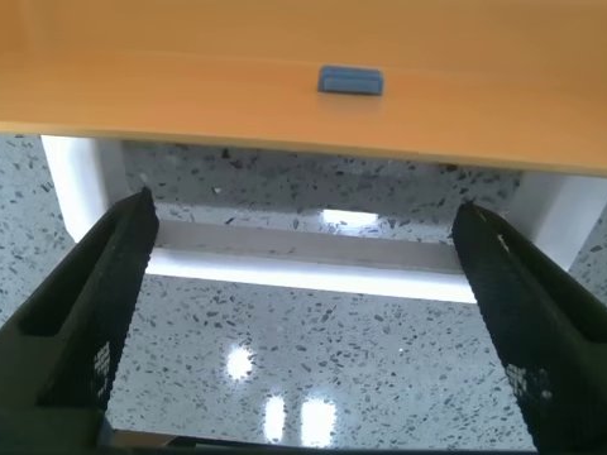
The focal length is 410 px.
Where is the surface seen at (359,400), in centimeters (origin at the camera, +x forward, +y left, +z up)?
(20.5, -2.8, -8.6)

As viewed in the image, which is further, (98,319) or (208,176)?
(208,176)

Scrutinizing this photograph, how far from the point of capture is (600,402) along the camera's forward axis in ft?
0.23

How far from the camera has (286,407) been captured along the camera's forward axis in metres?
0.21

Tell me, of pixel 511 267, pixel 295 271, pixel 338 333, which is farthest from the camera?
pixel 338 333

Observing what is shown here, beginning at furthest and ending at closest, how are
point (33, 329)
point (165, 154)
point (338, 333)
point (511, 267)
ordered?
point (338, 333), point (165, 154), point (511, 267), point (33, 329)

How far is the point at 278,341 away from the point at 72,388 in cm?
12.1

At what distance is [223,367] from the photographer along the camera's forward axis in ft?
0.64

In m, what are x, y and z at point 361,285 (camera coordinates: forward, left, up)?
(0.122, -0.017, -0.017)

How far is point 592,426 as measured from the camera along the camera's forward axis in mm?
73

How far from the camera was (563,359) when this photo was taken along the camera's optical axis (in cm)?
7.9

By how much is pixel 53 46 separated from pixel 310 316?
0.447ft

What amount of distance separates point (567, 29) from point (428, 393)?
15.9cm

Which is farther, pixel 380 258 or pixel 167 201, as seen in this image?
pixel 167 201

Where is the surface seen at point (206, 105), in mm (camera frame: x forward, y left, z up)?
(83, 20, 25)

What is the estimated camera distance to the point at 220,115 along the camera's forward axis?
0.08 m

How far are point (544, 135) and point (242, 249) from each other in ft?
0.26

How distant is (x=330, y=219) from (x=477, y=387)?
11.5 cm

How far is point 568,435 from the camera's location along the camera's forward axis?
7.9cm

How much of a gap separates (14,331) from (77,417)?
24mm

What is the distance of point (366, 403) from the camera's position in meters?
0.21

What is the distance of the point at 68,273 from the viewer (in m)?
0.09

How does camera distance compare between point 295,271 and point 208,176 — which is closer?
point 295,271
